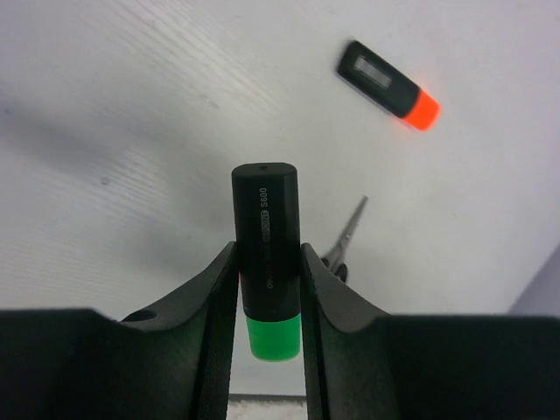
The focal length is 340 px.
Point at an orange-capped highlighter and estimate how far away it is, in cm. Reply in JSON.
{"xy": [362, 67], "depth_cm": 22.8}
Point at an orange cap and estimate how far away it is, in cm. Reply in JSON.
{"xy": [424, 111], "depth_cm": 27.2}
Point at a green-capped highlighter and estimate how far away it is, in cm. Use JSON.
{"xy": [265, 187], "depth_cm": 13.0}
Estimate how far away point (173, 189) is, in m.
0.210
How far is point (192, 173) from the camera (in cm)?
21.2
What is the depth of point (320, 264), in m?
0.122
